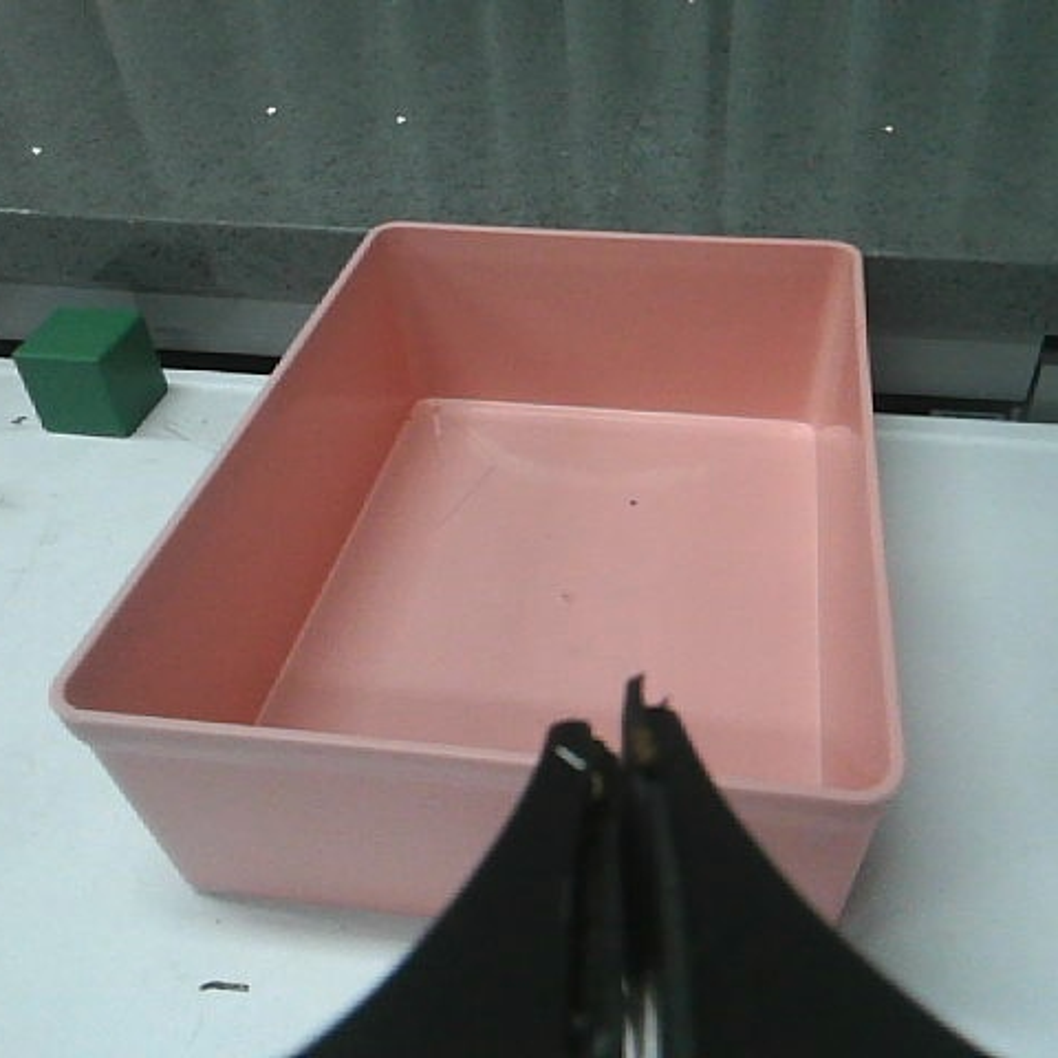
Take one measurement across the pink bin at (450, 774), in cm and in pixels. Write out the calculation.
Actual size ≈ 24.0 cm
Opposite edges: (138, 568), (885, 572)
Size in the image = sqrt((885 - 138)^2 + (572 - 568)^2) = 747 px
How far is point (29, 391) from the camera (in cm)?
57.4
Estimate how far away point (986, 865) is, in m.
0.38
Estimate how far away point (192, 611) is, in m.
0.38
